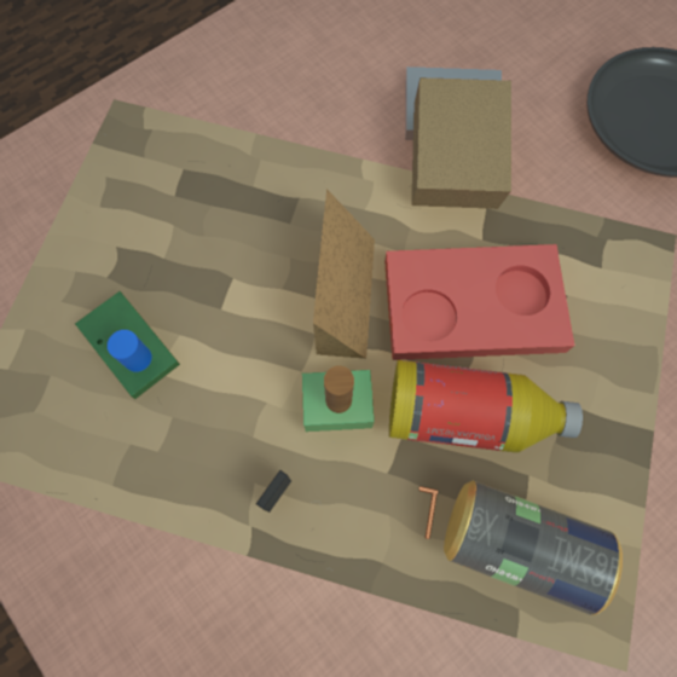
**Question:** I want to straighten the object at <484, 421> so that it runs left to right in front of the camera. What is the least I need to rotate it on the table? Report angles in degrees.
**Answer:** 7 degrees

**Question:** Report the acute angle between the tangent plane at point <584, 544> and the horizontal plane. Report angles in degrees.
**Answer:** 22 degrees

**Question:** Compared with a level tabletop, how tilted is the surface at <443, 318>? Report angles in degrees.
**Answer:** 0 degrees

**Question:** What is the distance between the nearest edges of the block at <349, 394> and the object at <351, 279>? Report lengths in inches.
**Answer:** 0.8 inches

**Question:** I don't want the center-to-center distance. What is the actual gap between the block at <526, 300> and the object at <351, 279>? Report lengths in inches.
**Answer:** 0.4 inches

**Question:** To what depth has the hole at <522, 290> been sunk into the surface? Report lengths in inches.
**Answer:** 0.5 inches

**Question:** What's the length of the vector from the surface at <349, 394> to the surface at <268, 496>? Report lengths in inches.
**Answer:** 4.0 inches

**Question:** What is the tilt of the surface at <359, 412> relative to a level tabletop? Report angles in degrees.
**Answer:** 0 degrees

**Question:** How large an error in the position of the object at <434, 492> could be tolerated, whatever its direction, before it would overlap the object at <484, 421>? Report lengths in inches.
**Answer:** 1.6 inches

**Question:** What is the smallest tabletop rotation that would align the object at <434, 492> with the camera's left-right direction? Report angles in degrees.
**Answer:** 78 degrees

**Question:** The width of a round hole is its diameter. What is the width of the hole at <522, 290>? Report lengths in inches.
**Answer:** 2.0 inches

